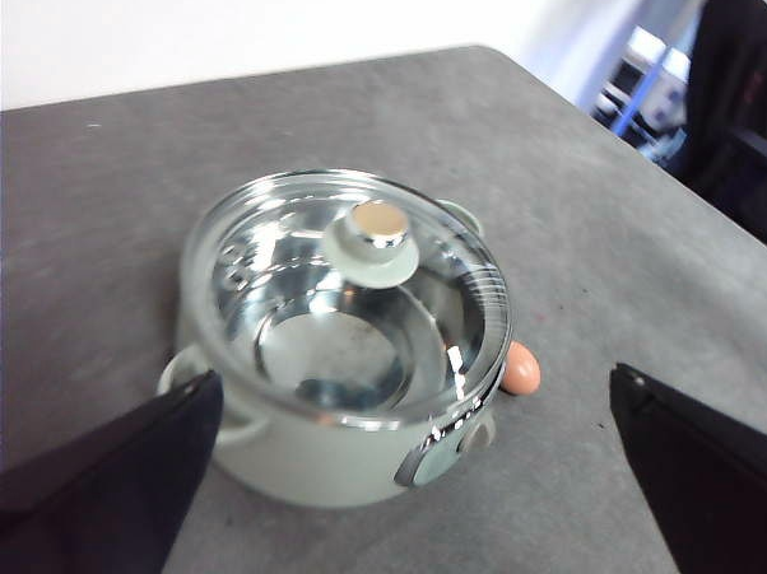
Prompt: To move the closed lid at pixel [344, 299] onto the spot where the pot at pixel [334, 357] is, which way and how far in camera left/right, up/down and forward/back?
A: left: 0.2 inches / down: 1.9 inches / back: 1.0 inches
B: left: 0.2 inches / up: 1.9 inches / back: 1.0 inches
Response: A

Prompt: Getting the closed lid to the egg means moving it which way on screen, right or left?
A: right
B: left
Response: A

